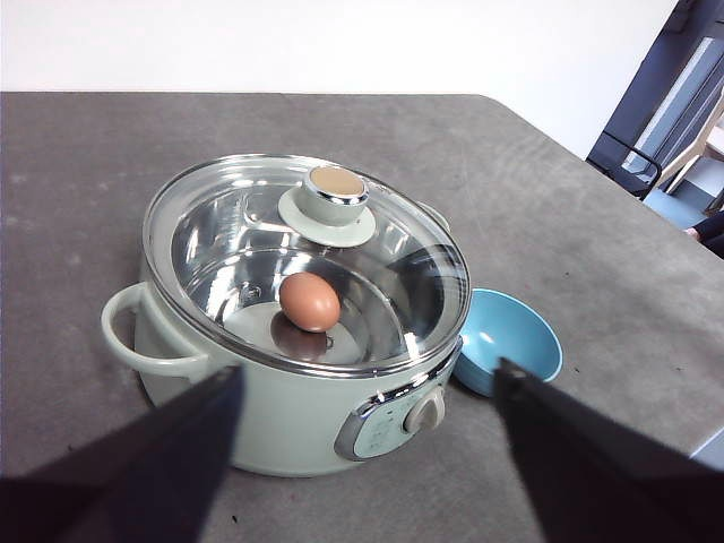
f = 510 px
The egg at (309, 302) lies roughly 11 inches from the fingertips.
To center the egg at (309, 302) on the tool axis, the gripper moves 2 inches to the left and 4 inches down.
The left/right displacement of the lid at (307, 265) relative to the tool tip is 2 inches to the left.
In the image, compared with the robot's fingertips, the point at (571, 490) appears lower.
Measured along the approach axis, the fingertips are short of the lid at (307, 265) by 13 inches.
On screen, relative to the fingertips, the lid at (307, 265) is higher.
